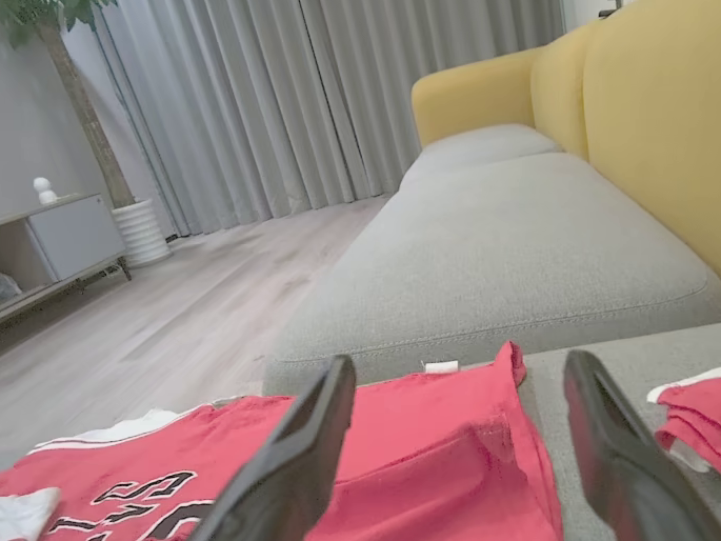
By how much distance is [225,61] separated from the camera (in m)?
3.729

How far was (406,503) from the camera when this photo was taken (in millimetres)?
238

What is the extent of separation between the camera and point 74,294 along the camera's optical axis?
10.296 feet

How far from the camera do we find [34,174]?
312.3cm

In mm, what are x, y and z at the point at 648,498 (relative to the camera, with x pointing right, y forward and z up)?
(40, 64, -32)

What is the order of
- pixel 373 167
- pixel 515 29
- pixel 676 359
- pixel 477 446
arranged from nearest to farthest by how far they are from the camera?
1. pixel 477 446
2. pixel 676 359
3. pixel 515 29
4. pixel 373 167

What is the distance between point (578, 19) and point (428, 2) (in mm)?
1003

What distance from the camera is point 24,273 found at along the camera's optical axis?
266.1 centimetres

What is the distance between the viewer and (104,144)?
3327 millimetres

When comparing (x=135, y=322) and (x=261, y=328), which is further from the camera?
(x=135, y=322)

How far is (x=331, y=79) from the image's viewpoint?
362.5 cm

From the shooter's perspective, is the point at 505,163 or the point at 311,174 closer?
the point at 505,163

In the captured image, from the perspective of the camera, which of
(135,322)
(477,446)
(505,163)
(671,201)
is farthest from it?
(135,322)

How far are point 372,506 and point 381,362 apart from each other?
0.328 m

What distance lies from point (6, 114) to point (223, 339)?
2132 millimetres

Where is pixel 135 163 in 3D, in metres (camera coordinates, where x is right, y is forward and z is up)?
(-1.509, 3.929, 0.713)

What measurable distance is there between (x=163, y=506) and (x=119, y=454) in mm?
111

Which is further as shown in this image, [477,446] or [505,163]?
[505,163]

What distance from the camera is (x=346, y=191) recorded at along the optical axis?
3.828 m

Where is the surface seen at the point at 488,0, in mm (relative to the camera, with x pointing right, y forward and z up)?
(801, 3295, 1673)

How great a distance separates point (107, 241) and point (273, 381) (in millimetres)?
2662

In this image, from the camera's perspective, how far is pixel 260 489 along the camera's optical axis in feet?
0.249

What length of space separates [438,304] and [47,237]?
254.6cm
